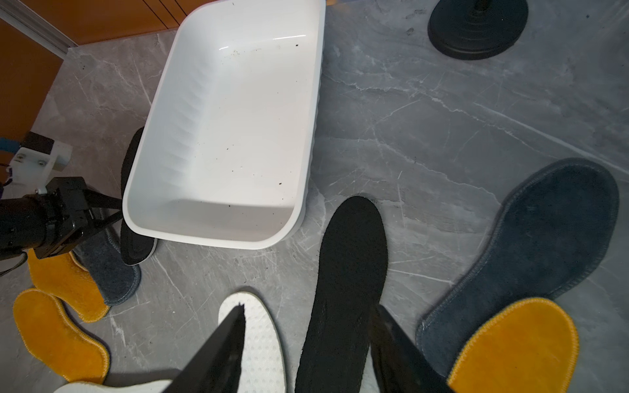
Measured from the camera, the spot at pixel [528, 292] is 21.8 centimeters away.
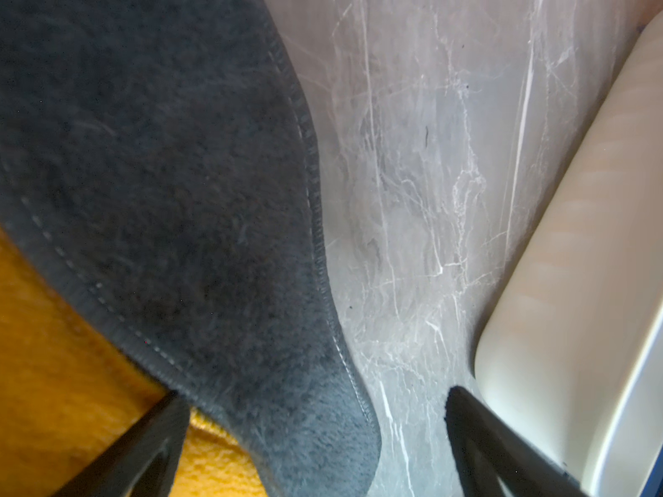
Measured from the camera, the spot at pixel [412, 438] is 18.3 centimeters away.
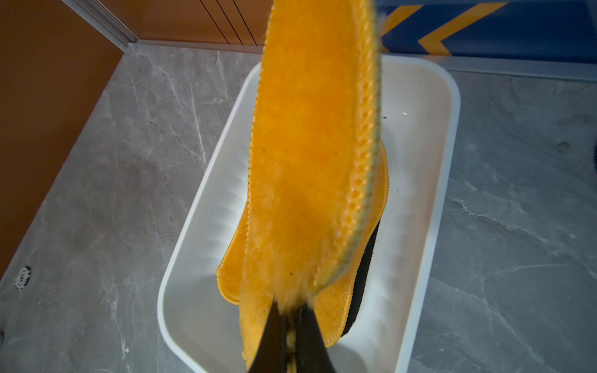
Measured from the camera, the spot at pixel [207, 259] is 28.6 centimeters away.
